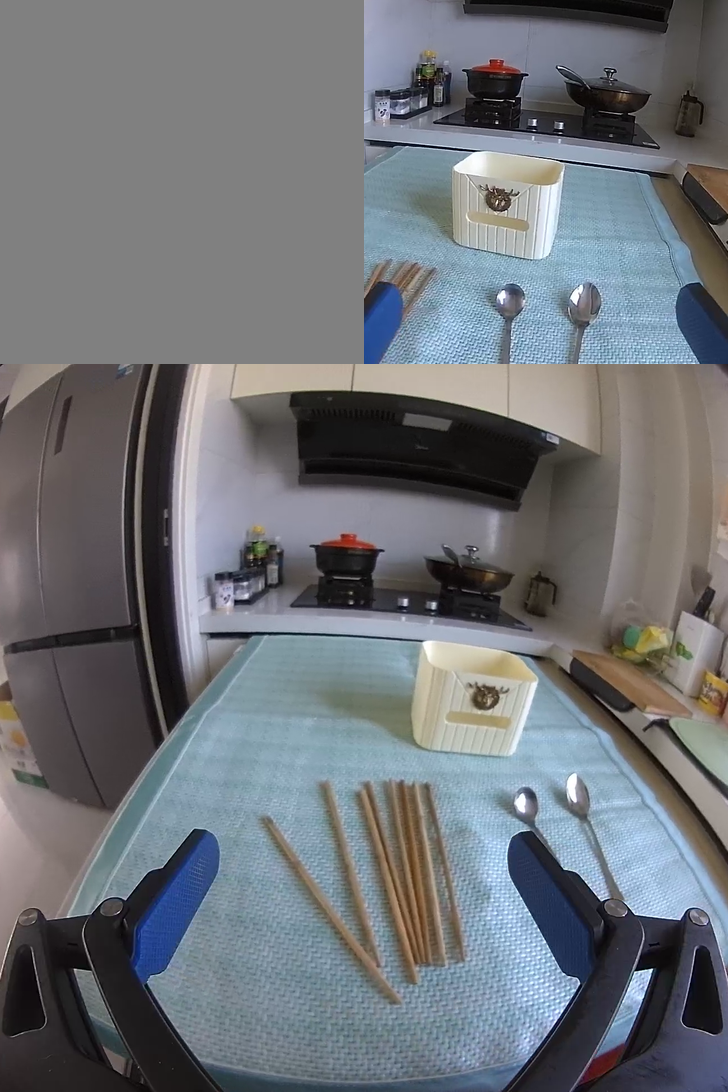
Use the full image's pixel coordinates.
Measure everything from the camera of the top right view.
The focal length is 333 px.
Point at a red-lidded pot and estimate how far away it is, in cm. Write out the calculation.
Pixel: (496, 78)
Edges: (467, 78), (523, 78)
Span in the image = 523 - 467 = 56 px
Physical span ≈ 20.9 cm
Depth = focal length · physical span / span in the image = 333 · 20.9 / 56 = 124.3 cm
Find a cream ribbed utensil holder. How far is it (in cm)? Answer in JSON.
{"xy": [508, 208], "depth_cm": 47.8}
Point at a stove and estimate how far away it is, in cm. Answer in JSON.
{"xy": [543, 125], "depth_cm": 113.5}
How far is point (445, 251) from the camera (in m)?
0.505
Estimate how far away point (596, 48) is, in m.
1.373
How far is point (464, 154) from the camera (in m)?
0.960
